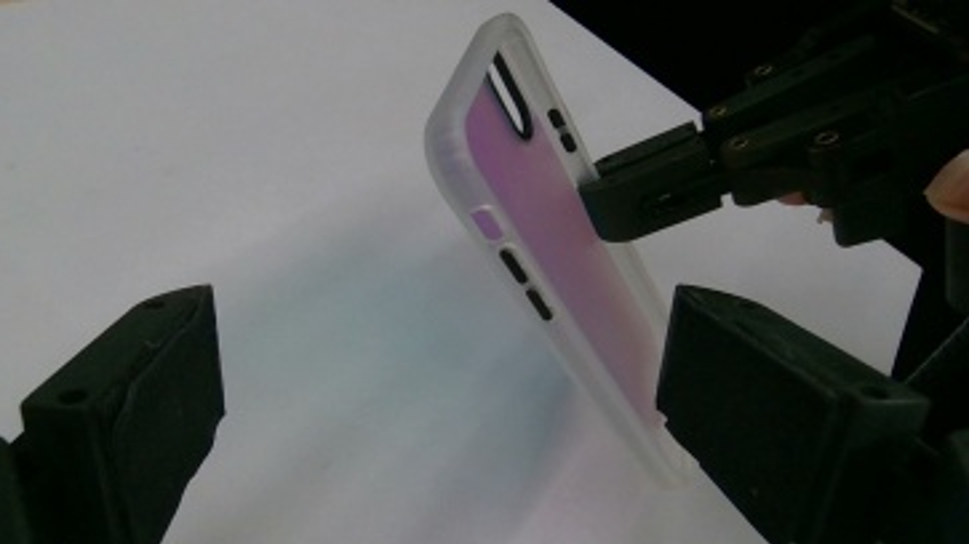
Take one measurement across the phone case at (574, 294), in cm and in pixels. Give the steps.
Actual size ≈ 13.9 cm
Endpoints: (460, 62), (667, 483)
Size in the image = √((667 − 460)² + (483 − 62)²) = 469 px
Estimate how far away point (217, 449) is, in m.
0.211
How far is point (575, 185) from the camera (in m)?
0.189
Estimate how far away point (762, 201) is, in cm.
17.1
